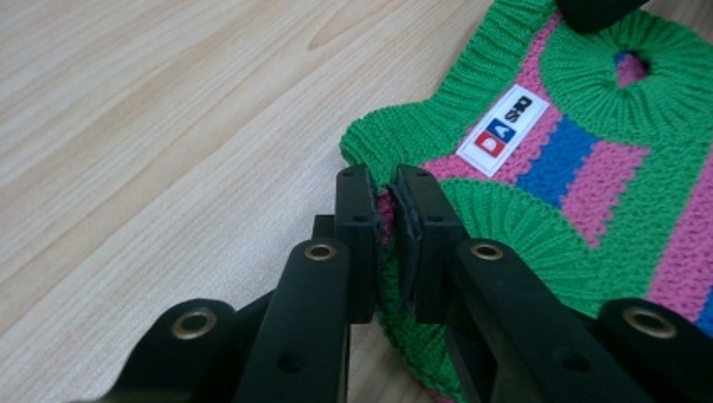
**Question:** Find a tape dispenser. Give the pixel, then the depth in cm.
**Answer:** I don't see any tape dispenser in this image.

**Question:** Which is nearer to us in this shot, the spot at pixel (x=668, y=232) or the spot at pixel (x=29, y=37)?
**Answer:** It's the spot at pixel (x=668, y=232).

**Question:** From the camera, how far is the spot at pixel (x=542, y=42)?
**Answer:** Looks like 13.3 cm.

